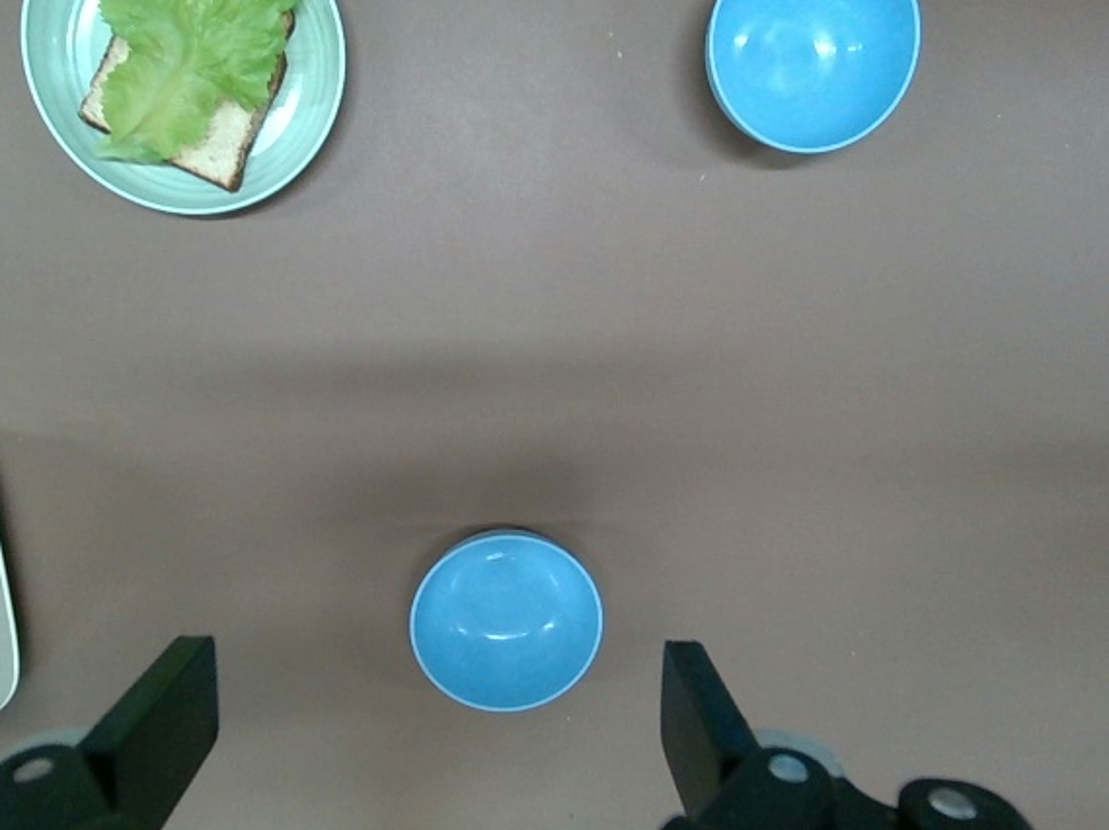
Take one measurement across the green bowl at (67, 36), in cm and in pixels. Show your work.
Actual size: about 20.1 cm
Edge pixels: (22, 54), (344, 54)
Apparent size = 344 - 22 = 322 px
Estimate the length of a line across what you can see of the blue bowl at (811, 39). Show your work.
Actual size: about 13.0 cm
Edge pixels: (708, 38), (918, 38)
Apparent size = 918 - 708 = 210 px
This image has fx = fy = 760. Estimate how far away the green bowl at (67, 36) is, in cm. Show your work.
Distance = focal length * actual size / apparent size = 760 * 20.1 / 322 = 47.4 cm
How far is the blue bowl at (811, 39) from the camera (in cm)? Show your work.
Distance = focal length * actual size / apparent size = 760 * 13.0 / 210 = 47.0 cm
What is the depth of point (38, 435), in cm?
54.0
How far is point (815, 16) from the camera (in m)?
0.506
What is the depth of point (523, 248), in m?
0.532
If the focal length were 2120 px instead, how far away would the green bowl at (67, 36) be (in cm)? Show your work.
Distance = focal length * actual size / apparent size = 2120 * 20.1 / 322 = 132.3 cm
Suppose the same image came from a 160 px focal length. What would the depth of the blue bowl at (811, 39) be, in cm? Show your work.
Distance = focal length * actual size / apparent size = 160 * 13.0 / 210 = 9.9 cm
